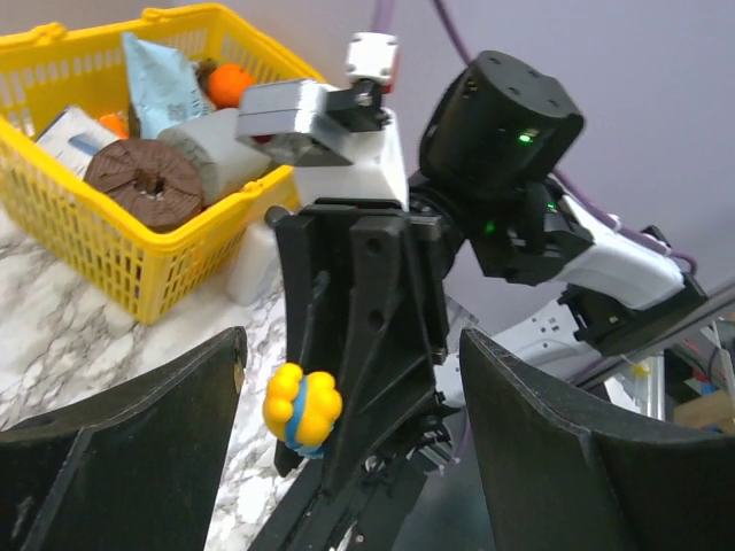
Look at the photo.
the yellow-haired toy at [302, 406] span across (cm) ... 3.3
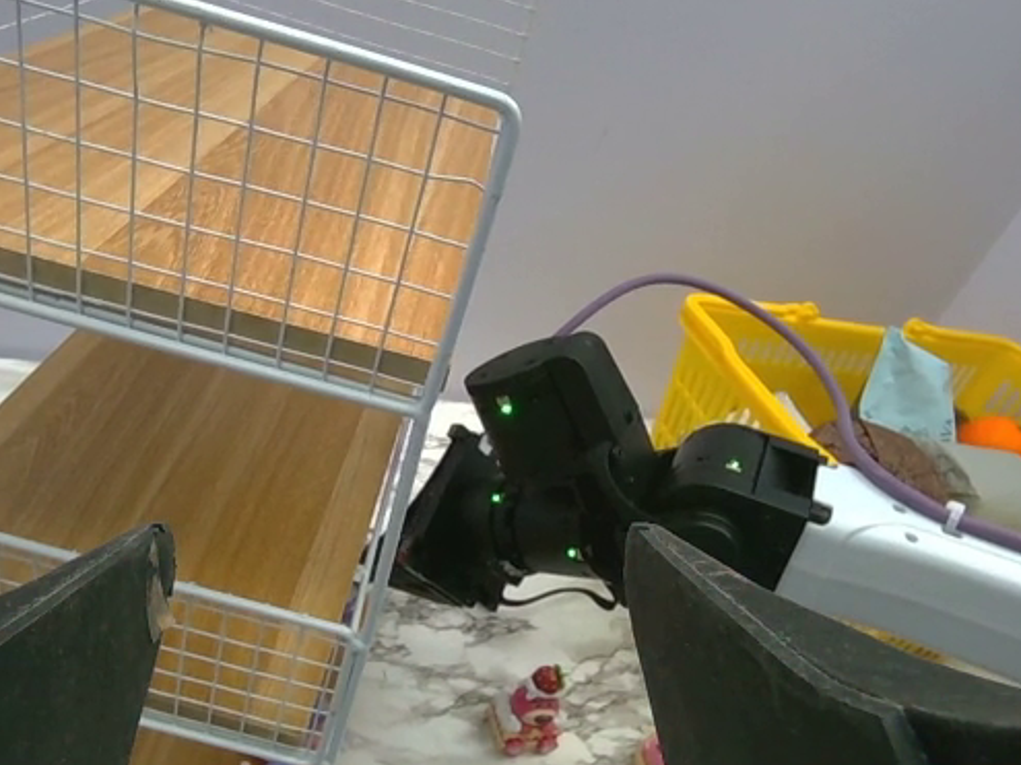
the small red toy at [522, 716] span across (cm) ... 5.3
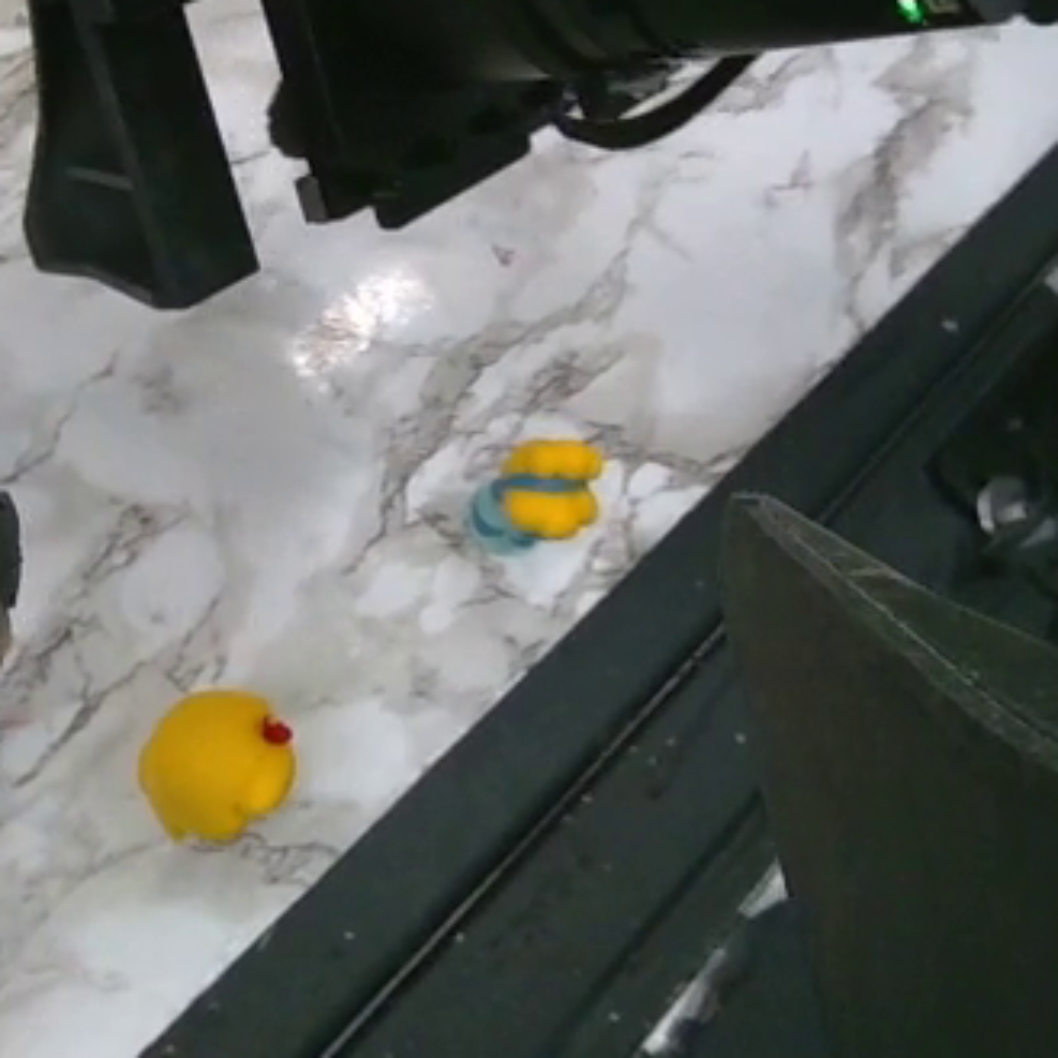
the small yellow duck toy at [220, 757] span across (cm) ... 4.1
